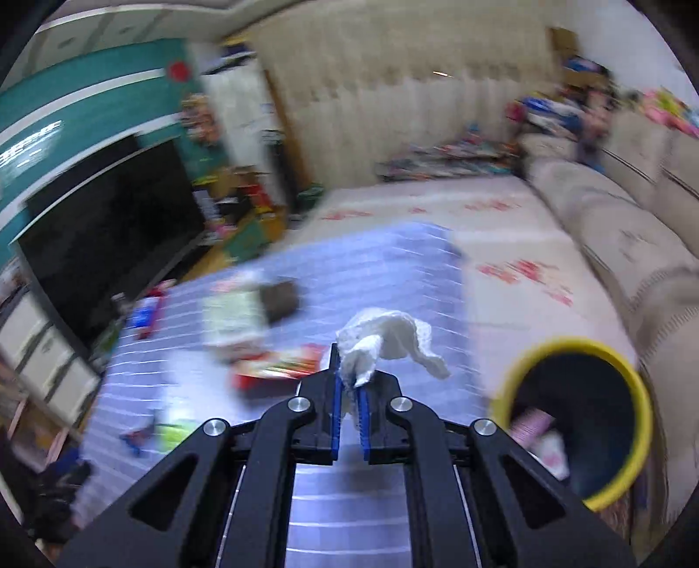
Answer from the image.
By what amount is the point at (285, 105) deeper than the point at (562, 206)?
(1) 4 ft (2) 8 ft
1
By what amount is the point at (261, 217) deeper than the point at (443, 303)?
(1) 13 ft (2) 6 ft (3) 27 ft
2
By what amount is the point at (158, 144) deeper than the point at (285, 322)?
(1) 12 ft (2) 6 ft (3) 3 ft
3
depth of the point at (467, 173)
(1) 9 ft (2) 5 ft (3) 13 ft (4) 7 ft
4
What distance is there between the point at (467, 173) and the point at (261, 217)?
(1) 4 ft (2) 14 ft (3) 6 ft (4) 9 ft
3
